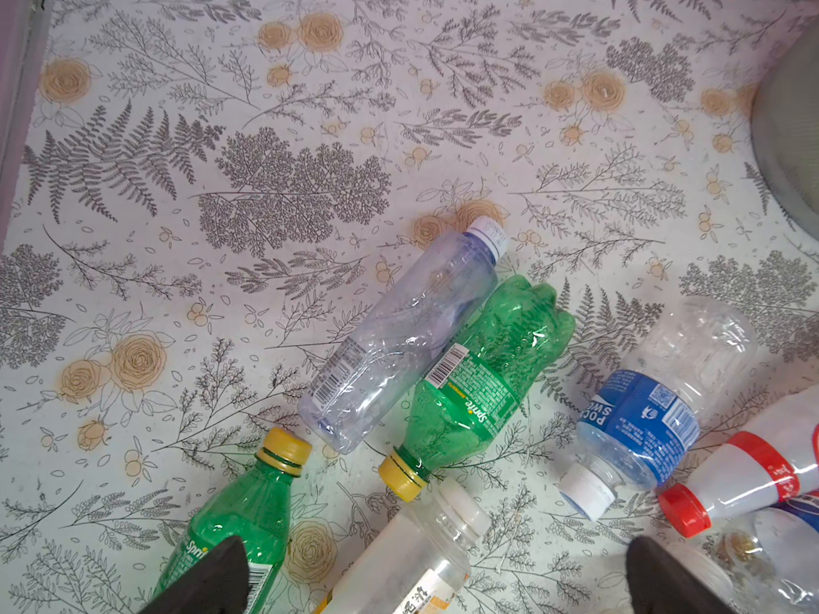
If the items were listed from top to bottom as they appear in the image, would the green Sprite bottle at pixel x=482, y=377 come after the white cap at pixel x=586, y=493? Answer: no
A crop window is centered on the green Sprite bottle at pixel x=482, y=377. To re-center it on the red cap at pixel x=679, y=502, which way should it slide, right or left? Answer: right
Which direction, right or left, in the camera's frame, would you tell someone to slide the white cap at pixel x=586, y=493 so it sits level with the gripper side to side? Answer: left
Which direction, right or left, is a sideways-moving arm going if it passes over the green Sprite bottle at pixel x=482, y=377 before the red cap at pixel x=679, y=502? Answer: right
